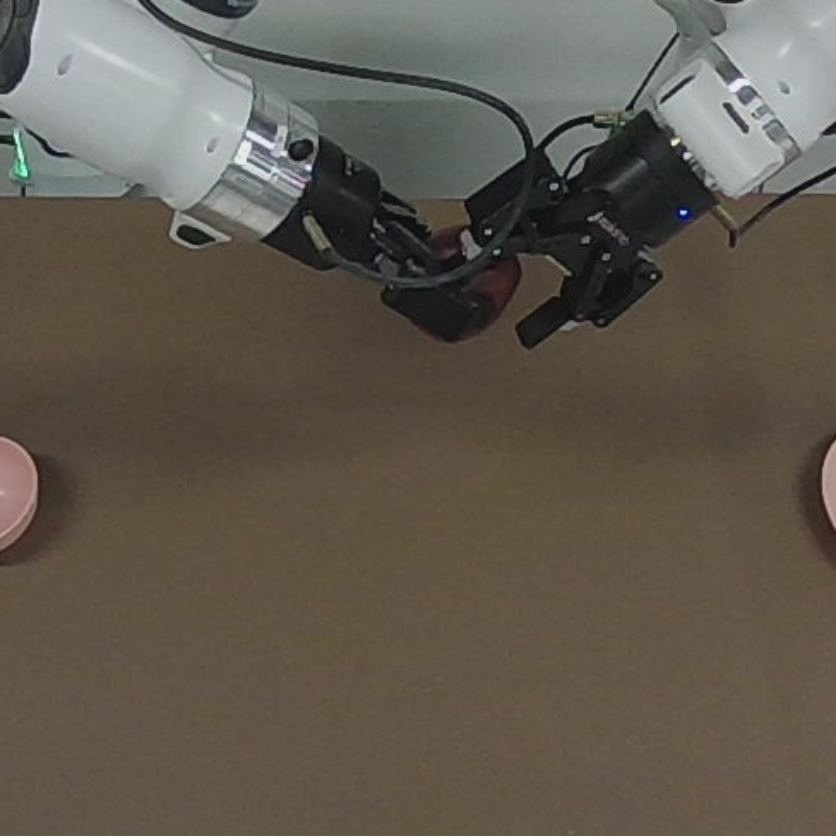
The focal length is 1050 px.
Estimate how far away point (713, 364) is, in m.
1.100
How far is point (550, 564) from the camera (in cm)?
96.3
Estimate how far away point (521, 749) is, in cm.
86.3
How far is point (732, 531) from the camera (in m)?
0.987
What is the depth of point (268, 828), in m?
0.823
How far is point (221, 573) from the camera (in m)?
0.952
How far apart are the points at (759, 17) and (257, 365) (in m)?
0.631
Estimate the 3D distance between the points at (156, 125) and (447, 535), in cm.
53.9
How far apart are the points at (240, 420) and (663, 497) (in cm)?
42.0
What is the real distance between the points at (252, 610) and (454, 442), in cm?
26.1
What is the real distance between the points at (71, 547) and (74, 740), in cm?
18.0
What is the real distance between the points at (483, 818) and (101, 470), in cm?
47.3
